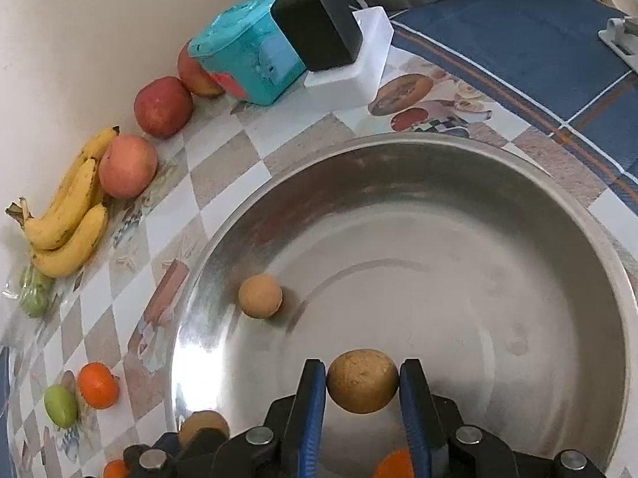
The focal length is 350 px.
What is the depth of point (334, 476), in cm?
15.6
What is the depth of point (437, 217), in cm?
18.0
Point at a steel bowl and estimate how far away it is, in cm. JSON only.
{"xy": [444, 252], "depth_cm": 17.5}
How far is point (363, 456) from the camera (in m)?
0.155
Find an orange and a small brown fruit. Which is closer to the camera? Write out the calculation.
Orange: pixel (97, 386), depth ≈ 21.3 cm
Small brown fruit: pixel (361, 381), depth ≈ 11.8 cm
Depths: 11.8 < 21.3
Closer to the camera: small brown fruit
